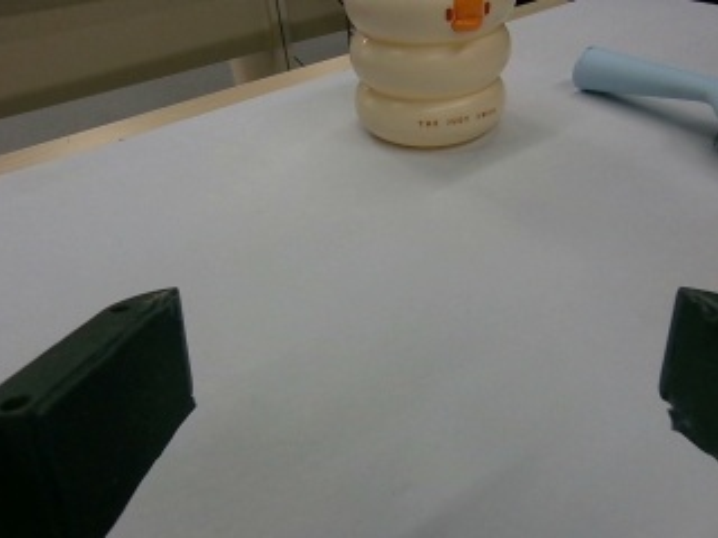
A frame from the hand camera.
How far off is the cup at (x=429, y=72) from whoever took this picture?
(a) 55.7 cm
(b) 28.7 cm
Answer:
b
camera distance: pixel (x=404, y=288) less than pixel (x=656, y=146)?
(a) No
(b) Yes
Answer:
b
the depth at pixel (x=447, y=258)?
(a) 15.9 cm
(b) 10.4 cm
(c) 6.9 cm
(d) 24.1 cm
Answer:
d
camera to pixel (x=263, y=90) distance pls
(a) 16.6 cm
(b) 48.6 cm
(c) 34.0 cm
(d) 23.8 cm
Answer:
b
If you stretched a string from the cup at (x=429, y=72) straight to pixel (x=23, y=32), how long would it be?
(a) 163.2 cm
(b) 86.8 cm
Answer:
a
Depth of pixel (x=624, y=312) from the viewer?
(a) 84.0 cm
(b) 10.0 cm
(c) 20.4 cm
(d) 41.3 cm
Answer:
c
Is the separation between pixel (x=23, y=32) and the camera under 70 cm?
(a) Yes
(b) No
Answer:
b
